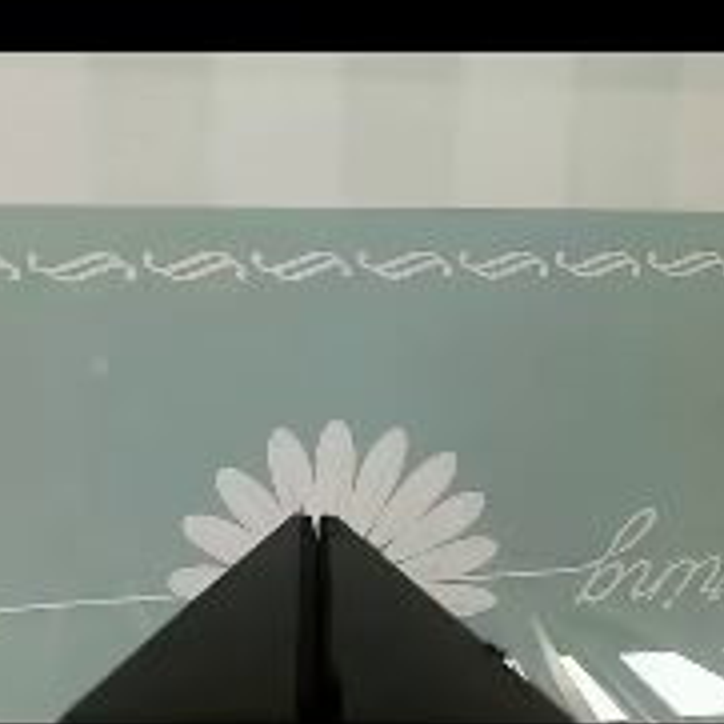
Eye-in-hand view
The camera sees pixel (534,242) at a depth of 330 mm.
The distance from the camera to pixel (602,258) is 338 mm.
Pixel (566,442) appears at a camera distance of 349 mm.
As far as I can tell, pixel (246,418) is 319 mm from the camera.
The distance of pixel (498,106) from pixel (214,78) is about 92 mm.
Along the camera's viewing axis, pixel (250,338) is 314 mm out.
